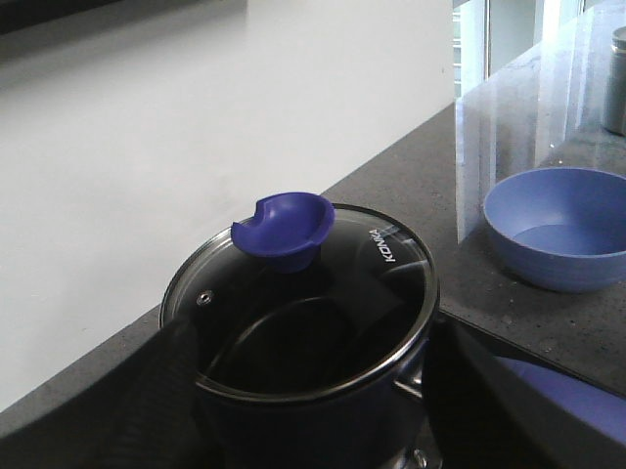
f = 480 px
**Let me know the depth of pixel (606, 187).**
approx. 47.5 cm

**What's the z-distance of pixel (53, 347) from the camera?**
approx. 46.6 cm

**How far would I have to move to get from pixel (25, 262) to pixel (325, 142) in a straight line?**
approx. 38.2 cm

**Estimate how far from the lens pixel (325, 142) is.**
approx. 65.9 cm

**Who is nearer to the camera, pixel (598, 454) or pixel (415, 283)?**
pixel (598, 454)

